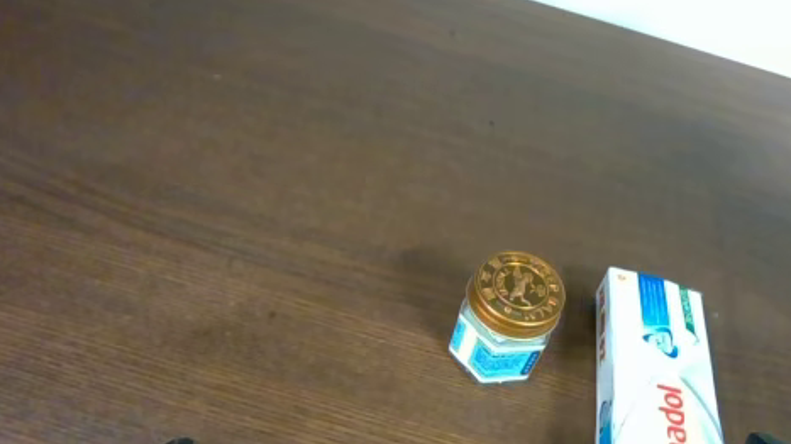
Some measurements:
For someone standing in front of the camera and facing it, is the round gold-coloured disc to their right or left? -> Left
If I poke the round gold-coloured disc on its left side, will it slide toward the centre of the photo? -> No
